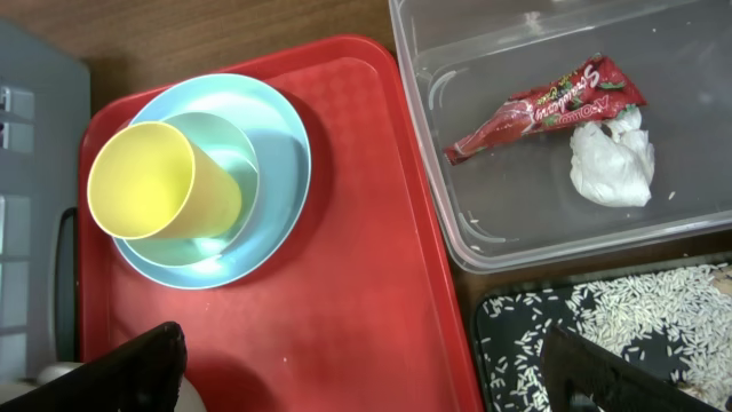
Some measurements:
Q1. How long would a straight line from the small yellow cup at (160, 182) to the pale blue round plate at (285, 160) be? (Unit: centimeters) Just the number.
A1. 9

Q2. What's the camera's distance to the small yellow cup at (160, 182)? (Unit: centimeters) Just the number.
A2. 25

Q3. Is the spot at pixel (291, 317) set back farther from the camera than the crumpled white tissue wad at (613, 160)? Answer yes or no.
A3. Yes

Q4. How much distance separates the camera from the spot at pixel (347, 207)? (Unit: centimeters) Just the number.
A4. 29

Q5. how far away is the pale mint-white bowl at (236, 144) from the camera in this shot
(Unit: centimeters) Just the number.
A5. 31

